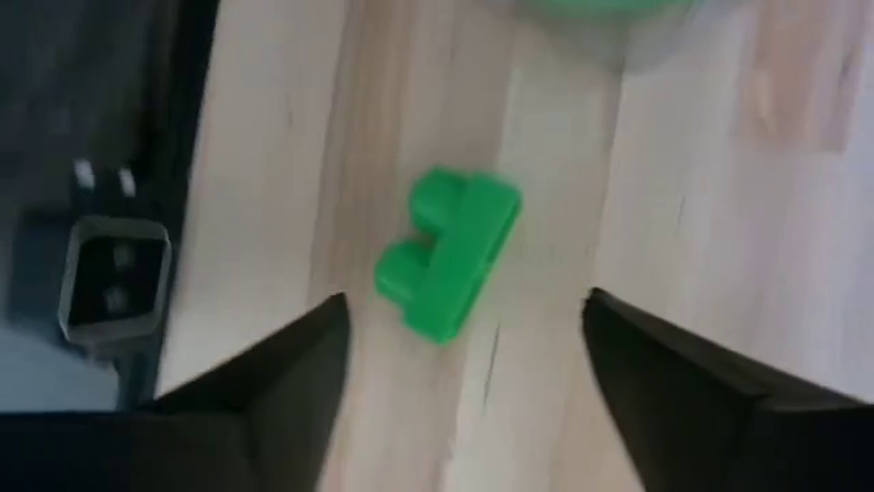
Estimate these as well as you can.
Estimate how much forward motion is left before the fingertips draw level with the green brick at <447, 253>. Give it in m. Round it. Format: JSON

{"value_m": 0.06}

